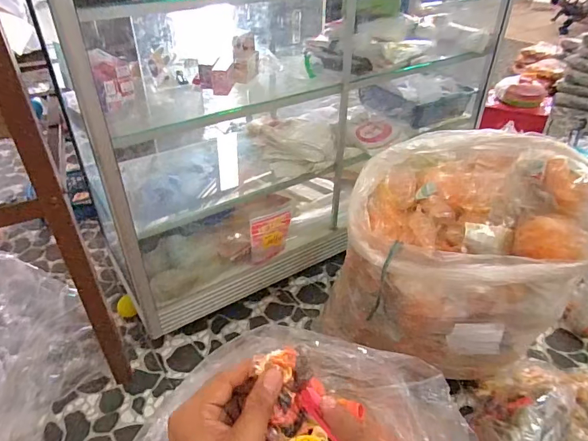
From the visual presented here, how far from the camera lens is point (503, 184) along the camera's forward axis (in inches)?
31.86

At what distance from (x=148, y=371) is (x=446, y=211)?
31.66 inches

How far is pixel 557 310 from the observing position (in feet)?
2.444

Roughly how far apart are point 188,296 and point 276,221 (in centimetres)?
29.5

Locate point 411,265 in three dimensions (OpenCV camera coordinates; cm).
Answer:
(19.5, 7.5, 70.4)

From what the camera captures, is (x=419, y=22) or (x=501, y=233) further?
(x=419, y=22)

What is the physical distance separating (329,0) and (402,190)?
78.9 centimetres

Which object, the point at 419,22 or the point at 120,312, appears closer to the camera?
the point at 120,312

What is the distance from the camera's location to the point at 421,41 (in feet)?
3.813

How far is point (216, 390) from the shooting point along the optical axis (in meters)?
0.327

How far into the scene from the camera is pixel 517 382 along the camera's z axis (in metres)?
0.972

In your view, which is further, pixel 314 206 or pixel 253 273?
pixel 314 206

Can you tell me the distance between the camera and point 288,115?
1.409m

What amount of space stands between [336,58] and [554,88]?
78.03 inches

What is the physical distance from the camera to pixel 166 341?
1128mm

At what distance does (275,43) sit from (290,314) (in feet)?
2.568

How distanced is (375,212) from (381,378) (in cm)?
33.6

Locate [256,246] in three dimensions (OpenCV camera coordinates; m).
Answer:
(-0.101, 0.070, 1.130)

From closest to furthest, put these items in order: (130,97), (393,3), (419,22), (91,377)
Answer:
(130,97) → (91,377) → (393,3) → (419,22)

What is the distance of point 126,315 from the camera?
1.181 m

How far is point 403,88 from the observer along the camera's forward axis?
1349mm

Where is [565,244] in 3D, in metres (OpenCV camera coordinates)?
(0.447, 0.039, 0.701)

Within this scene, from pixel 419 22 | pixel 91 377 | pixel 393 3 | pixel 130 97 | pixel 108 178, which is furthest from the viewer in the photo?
pixel 419 22
